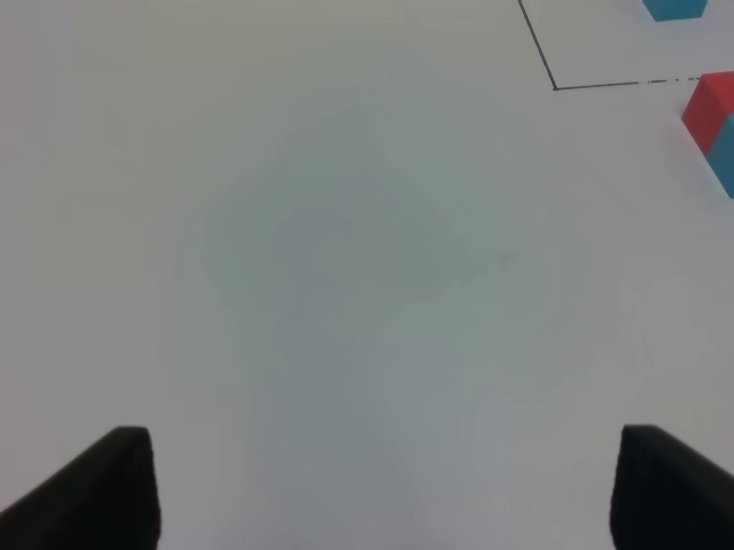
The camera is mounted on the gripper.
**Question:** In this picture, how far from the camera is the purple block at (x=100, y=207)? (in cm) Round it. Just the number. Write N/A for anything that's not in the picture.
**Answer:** N/A

